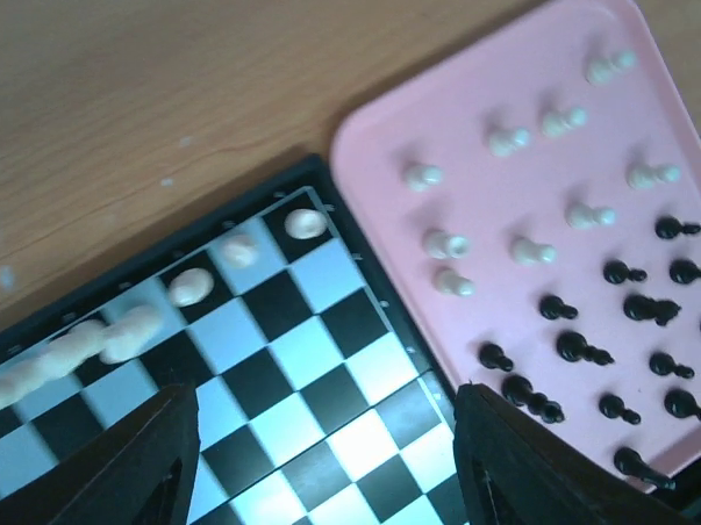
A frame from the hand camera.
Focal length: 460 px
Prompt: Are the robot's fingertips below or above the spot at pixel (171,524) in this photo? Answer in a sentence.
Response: In the photo, the robot's fingertips are above the spot at pixel (171,524).

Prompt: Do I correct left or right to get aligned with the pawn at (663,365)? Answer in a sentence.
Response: Relative to the end effector, the pawn at (663,365) falls on the right.

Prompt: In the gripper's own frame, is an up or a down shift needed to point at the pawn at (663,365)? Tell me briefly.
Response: It's down in the gripper's frame.

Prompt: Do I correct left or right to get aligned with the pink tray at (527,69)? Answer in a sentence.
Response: Relative to the end effector, the pink tray falls on the right.

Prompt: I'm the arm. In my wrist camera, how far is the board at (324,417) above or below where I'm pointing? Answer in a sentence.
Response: To line the gripper up with the board at (324,417) in its own frame, it must move 123mm down.

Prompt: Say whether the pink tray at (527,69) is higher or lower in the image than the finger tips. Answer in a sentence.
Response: In the image, the pink tray at (527,69) appears higher than the finger tips.

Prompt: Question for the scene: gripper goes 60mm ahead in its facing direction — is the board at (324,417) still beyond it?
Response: Yes

